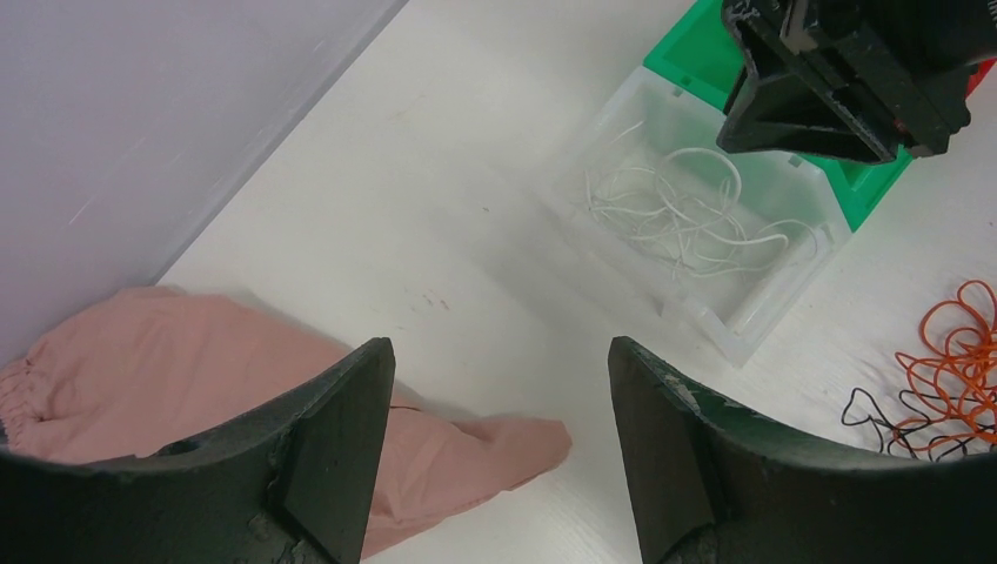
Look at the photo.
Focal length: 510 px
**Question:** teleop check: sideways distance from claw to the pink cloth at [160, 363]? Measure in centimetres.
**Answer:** left 28.8cm

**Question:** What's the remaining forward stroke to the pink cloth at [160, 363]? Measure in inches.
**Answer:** about 5.4in

